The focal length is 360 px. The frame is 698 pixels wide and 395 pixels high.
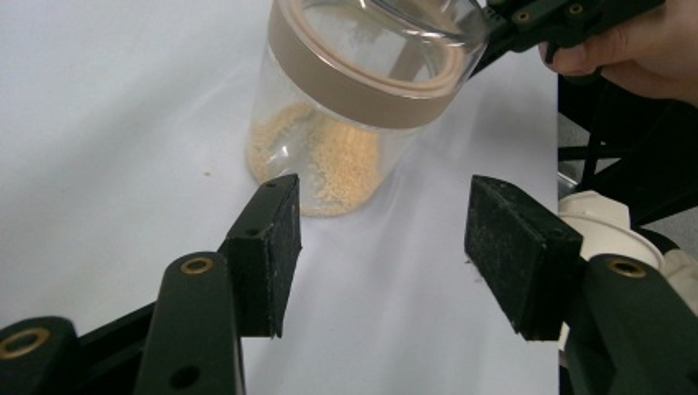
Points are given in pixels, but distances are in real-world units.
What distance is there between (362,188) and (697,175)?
1.242ft

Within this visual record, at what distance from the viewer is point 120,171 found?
0.556 ft

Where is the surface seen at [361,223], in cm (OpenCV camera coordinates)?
(0.7, 1.4, 20.3)

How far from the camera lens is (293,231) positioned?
9.8 centimetres

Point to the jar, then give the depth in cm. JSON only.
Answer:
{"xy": [362, 99], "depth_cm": 13.2}

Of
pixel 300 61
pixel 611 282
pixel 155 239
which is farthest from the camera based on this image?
pixel 155 239

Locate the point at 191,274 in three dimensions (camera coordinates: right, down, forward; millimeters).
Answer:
(-30, 14, 67)

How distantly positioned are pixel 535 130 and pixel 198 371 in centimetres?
32.6

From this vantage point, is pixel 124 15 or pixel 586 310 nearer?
pixel 586 310

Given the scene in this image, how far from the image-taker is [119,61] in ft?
0.65

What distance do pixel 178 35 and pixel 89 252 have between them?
144 millimetres

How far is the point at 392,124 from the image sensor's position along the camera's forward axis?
0.14 metres

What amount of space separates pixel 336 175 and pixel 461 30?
8.4cm

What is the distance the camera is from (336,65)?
12.8 centimetres

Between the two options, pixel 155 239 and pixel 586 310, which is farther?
pixel 155 239

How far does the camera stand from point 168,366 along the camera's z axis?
0.157ft

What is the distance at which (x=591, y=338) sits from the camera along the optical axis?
66mm

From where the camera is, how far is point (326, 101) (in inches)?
5.37
